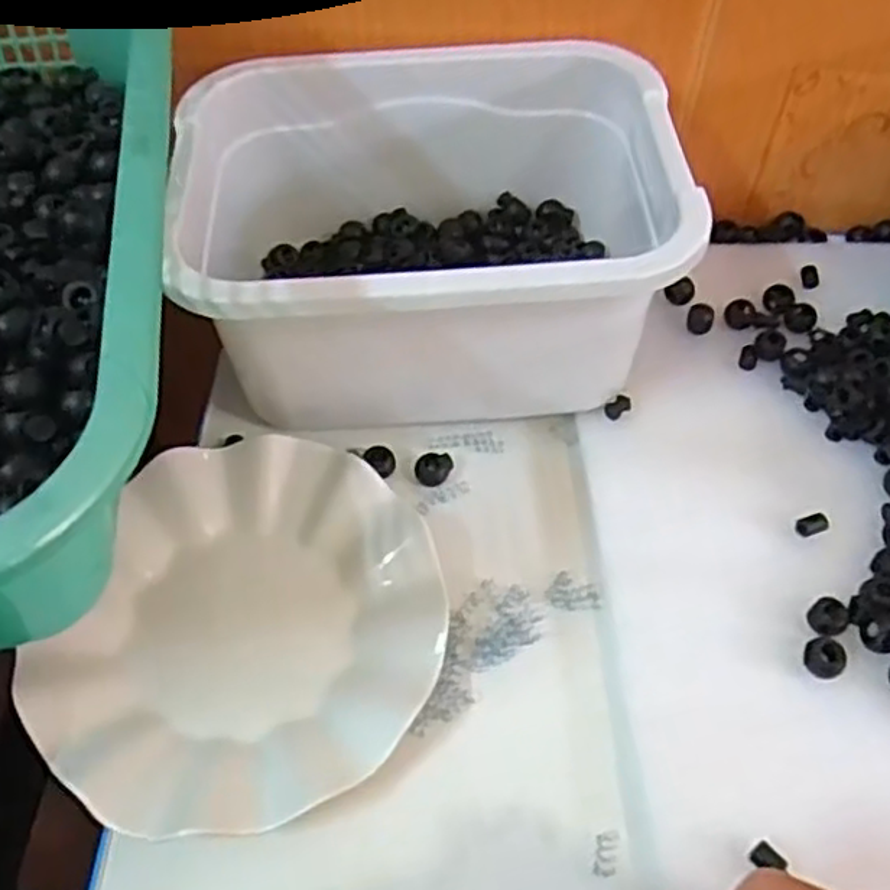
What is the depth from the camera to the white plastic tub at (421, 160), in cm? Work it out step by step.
Edges: (164, 236), (709, 236)
Real size across the line of sight ≈ 29.0 cm
Size in pixels = 709 - 164 = 545 px
Focal length ≈ 880 px
Distance from the camera = focal length × real size / size in pixels = 880 × 29.0 / 545 = 46.8 cm
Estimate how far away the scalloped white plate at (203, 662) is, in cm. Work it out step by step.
Edges: (16, 651), (444, 651)
Real size across the line of sight ≈ 19.1 cm
Size in pixels = 444 - 16 = 428 px
Distance from the camera = focal length × real size / size in pixels = 880 × 19.1 / 428 = 39.3 cm
